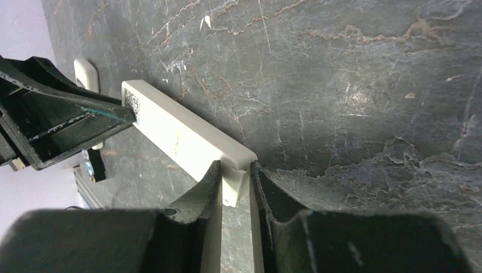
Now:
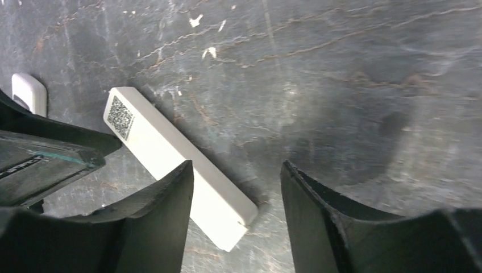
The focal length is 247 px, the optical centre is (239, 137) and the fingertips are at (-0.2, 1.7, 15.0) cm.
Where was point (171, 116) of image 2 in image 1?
[180, 91]
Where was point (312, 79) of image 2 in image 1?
[299, 41]
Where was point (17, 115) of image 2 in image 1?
[66, 85]
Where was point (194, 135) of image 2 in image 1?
[198, 109]
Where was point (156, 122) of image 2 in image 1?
[161, 102]
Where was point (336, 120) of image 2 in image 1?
[325, 87]
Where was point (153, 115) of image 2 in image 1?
[157, 97]
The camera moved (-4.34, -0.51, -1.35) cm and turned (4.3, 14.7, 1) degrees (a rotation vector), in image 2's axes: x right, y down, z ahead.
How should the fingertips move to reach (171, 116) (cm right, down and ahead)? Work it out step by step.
Same point in image 1: (180, 91)
Lens distortion: small
Without the rotation = (180, 91) rotated by (-4.3, -14.7, -1) degrees = (107, 108)
Disparity in x = 107 - 171 = -64 px
Pixels from centre = 107 - 239 = -132 px
Depth = (focal length * move right - pixels from centre * move ahead) / disparity = (247 * (-4.34) - (-132) * (-1.35)) / (-64) = (-1071.98 - 178.2) / (-64) = -1250.18 / (-64) = 19.5 cm
Right of the camera = (x - centre x) * depth / focal length = (171 - 239) * 19.5 / 247 = -5.4 cm
Down from the camera = (y - centre y) * depth / focal length = (116 - 137) * 19.5 / 247 = -1.7 cm
From the fingertips = (right, down, depth) - fingertips = (-5.4, -1.7, 19.5) - (-0.2, 1.7, 15.0) = (-5.2, -3.4, 4.5) cm
Would closing now pinch that exact spot? no
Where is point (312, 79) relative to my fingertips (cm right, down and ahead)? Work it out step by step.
Same point in image 1: (299, 41)
Lens distortion: small
Without the rotation = (299, 41) rotated by (-4.3, -14.7, -1) degrees = (232, 64)
Disparity in x = 232 - 312 = -80 px
Pixels from centre = 232 - 239 = -7 px
Depth = (focal length * move right - pixels from centre * move ahead) / disparity = (247 * (-4.34) - (-7) * (-1.35)) / (-80) = (-1071.98 - 9.45) / (-80) = -1081.43 / (-80) = 13.5 cm
Right of the camera = (x - centre x) * depth / focal length = (312 - 239) * 13.5 / 247 = 4.0 cm
Down from the camera = (y - centre y) * depth / focal length = (79 - 137) * 13.5 / 247 = -3.2 cm
From the fingertips = (right, down, depth) - fingertips = (4.0, -3.2, 13.5) - (-0.2, 1.7, 15.0) = (4.2, -4.9, -1.5) cm
Would closing now pinch that exact spot? no
